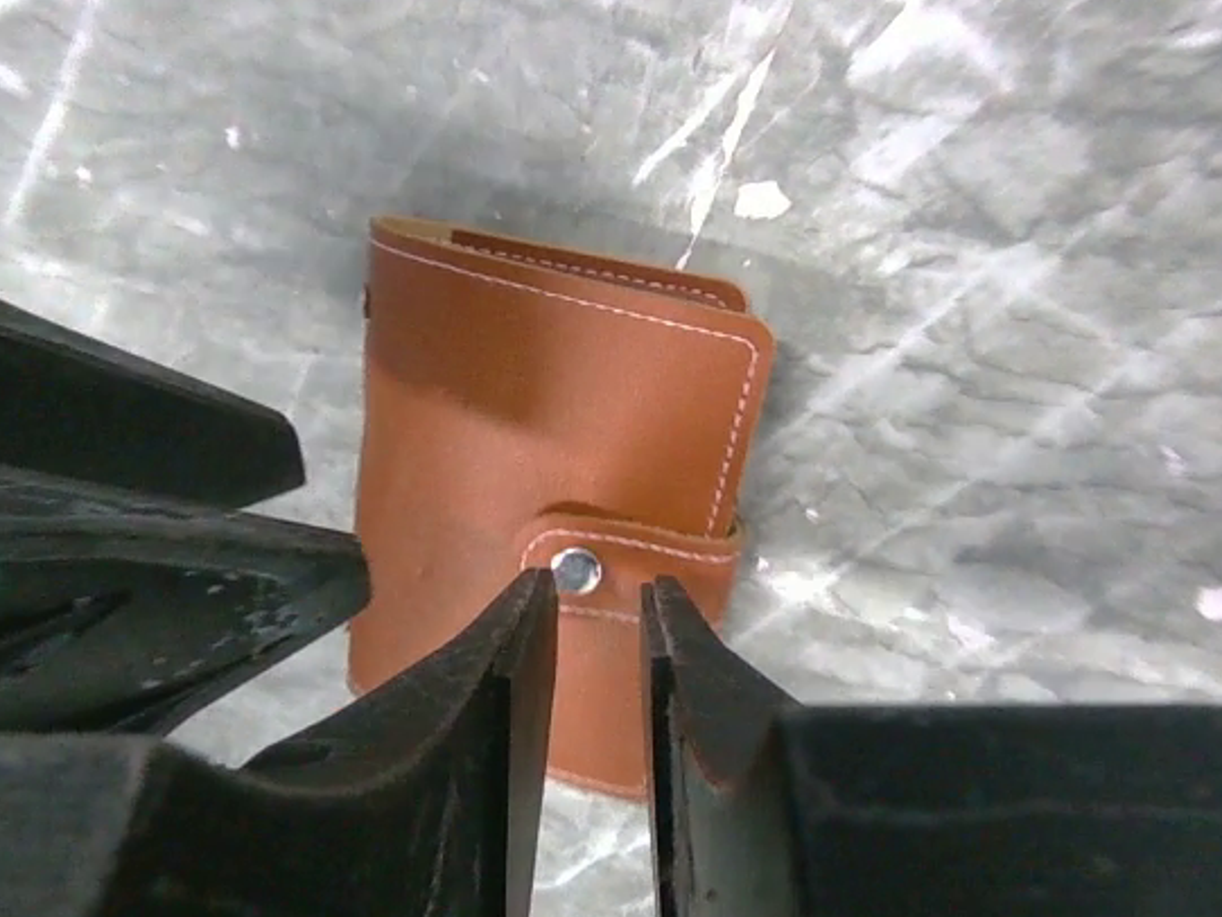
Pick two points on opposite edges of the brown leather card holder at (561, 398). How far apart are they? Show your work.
True size: about 7.7 cm
Edge pixels: (360, 480), (739, 544)
Size in the image = sqrt((739 - 360)^2 + (544 - 480)^2) = 384 px
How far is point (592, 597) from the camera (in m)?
0.167
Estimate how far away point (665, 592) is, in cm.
13.3
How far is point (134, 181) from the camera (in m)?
0.184
